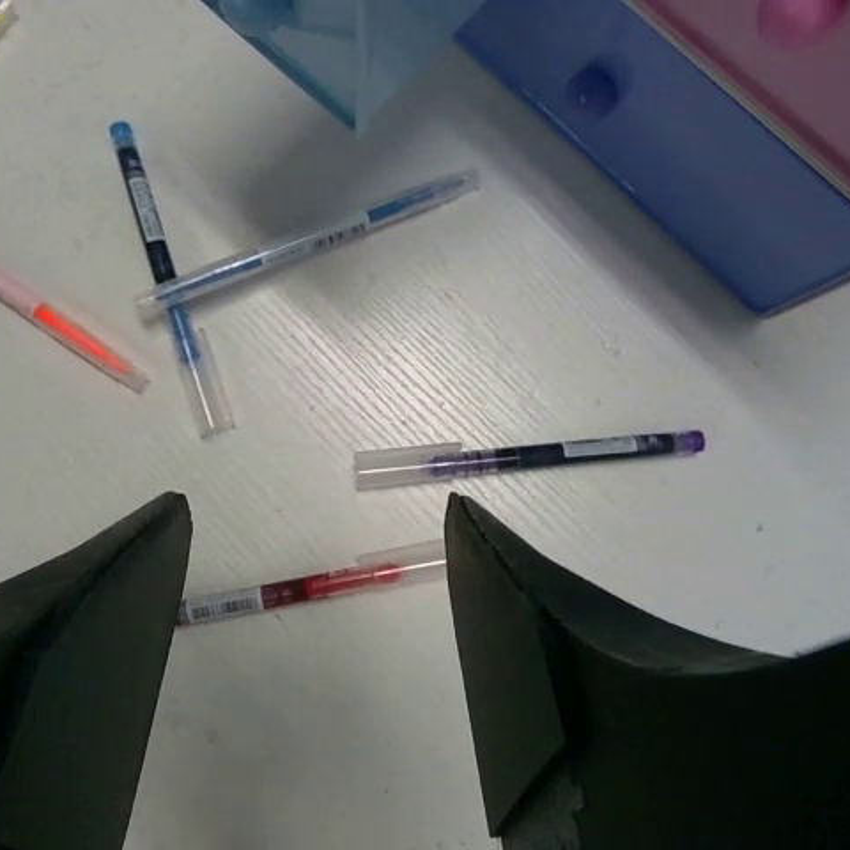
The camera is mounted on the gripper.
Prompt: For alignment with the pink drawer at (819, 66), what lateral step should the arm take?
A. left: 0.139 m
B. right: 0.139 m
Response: B. right: 0.139 m

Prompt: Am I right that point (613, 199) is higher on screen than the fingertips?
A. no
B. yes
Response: B. yes

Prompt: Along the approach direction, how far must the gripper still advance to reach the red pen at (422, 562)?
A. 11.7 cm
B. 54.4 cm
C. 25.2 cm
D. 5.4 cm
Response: D. 5.4 cm

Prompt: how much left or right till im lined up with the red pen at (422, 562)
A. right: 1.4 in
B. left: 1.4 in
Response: A. right: 1.4 in

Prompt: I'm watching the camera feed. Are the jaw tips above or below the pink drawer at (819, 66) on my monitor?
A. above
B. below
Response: B. below

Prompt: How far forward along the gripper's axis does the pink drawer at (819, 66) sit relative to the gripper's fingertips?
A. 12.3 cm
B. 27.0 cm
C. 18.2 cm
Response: A. 12.3 cm

